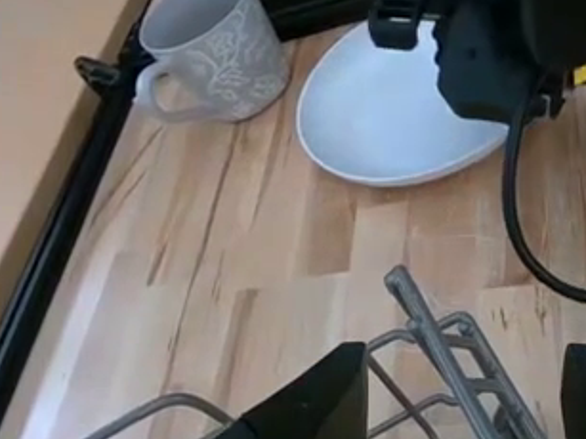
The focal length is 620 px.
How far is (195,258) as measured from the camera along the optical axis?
497mm

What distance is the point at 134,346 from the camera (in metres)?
0.471

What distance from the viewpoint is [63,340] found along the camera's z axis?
1.684 ft

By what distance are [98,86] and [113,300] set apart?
1.031ft

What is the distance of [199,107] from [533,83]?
33.9 cm

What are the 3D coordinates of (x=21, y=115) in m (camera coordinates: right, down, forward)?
(-0.313, -0.120, 0.791)

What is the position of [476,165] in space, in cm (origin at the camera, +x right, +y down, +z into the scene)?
(12.7, -3.8, 41.9)

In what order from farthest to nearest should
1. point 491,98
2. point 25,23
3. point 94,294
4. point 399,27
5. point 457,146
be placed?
point 25,23 → point 94,294 → point 457,146 → point 399,27 → point 491,98

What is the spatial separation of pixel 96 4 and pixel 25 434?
24.31 inches

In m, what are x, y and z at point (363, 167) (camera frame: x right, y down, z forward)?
(0.054, -0.039, 0.462)

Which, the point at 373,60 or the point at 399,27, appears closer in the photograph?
the point at 399,27

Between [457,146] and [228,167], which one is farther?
[228,167]

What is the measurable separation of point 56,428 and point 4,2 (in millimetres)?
809

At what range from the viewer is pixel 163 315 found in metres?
0.476

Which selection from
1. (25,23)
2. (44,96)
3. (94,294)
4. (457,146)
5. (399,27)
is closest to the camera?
(399,27)

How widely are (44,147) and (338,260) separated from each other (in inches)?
16.91

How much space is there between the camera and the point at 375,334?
380 mm

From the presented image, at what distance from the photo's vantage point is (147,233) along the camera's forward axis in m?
0.542

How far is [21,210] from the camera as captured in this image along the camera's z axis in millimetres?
666

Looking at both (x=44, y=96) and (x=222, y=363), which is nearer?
(x=222, y=363)

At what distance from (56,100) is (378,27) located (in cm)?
51.8

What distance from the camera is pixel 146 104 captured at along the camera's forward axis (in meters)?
0.524

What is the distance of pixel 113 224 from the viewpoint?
0.574 m
